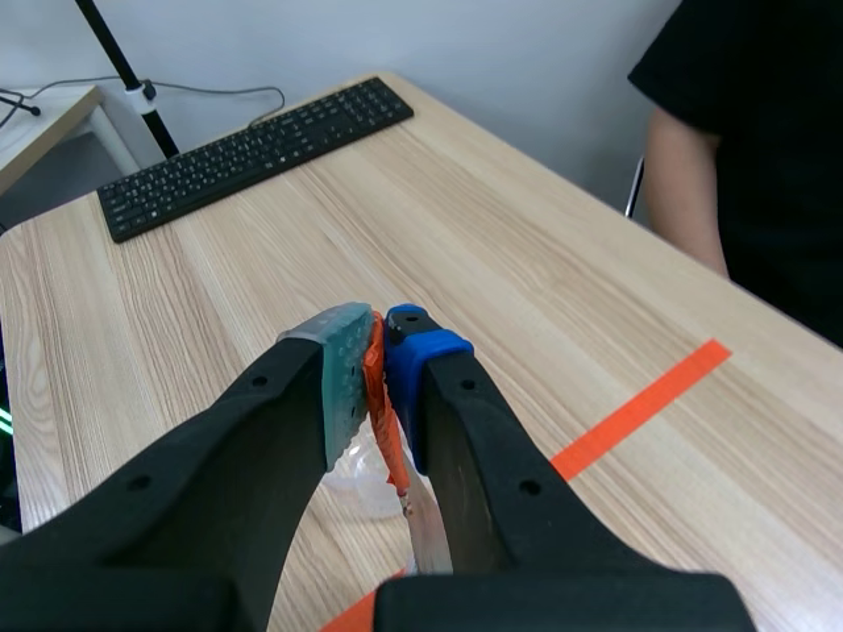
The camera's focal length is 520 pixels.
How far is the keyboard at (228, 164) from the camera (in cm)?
69.1
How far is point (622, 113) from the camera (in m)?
0.826
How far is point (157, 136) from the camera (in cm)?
76.1
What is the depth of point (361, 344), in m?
0.119
